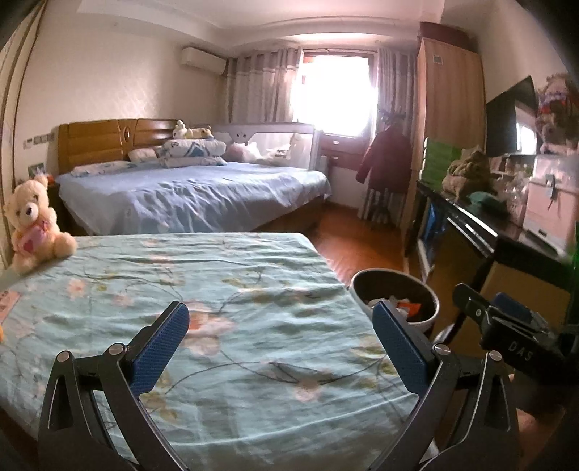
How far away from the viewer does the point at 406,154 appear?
74.69 inches

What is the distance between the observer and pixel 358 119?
2435 millimetres

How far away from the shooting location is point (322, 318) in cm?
31.2

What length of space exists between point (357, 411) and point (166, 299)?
305 millimetres

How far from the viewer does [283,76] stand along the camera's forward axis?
2.532 meters

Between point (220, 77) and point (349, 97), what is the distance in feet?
7.064

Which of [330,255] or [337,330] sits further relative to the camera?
[330,255]

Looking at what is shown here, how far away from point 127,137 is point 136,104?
1.572 ft

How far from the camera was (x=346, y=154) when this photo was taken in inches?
103.13

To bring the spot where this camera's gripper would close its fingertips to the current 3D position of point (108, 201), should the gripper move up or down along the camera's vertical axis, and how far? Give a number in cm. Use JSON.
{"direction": "up", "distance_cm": 16.7}

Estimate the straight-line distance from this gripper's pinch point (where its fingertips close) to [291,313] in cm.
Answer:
20.3

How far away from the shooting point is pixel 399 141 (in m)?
1.925

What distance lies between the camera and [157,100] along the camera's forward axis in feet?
7.313

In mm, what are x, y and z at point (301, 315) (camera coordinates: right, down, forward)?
(33, 113, 317)

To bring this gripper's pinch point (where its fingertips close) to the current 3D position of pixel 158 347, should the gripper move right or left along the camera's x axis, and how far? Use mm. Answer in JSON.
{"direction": "left", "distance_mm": 50}

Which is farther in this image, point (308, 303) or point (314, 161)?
point (314, 161)

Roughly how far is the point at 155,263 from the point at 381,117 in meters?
2.614

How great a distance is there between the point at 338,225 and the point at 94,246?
2.174 metres

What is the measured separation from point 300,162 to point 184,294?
2.025 meters

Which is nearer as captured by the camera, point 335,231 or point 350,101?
point 335,231

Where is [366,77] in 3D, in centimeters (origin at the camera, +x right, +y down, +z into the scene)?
(112.8, -208.6, 218.4)

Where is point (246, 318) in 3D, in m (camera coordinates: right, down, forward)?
(-0.046, 0.112, 0.301)

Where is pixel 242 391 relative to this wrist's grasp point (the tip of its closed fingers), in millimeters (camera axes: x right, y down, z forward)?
(-37, 123, 61)

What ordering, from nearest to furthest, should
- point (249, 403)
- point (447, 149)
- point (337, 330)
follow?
1. point (249, 403)
2. point (337, 330)
3. point (447, 149)

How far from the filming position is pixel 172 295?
0.323 meters

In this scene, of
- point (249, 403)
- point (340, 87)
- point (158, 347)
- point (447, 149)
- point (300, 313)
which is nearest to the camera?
point (158, 347)

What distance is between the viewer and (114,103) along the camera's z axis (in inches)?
67.40
